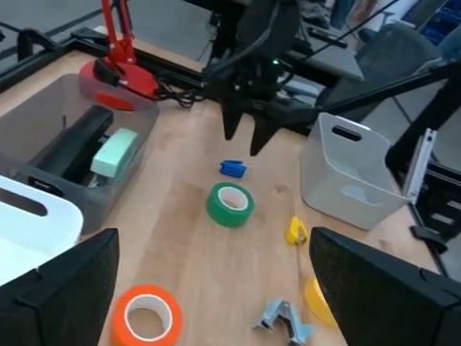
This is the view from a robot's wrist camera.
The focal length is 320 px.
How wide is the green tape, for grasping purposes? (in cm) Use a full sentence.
A gripper closing on the green tape needs an opening of about 5.9 cm.

